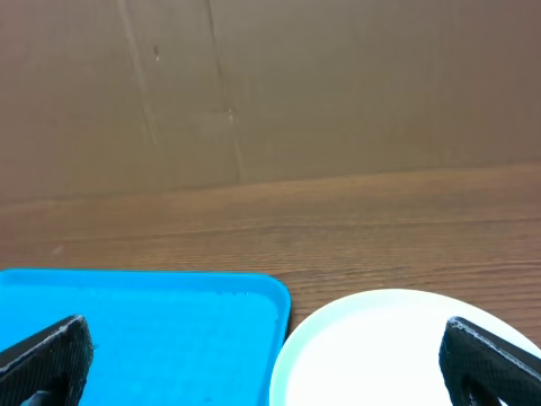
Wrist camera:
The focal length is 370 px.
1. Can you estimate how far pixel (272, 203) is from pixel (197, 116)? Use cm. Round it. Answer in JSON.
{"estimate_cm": 20}
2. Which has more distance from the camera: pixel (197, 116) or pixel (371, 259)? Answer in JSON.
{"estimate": "pixel (197, 116)"}
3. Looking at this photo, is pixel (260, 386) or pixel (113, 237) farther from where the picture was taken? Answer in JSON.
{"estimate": "pixel (113, 237)"}
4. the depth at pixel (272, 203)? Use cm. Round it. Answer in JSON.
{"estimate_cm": 56}
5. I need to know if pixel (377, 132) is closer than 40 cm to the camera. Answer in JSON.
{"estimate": false}
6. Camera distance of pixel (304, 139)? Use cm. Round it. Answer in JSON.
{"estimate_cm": 60}
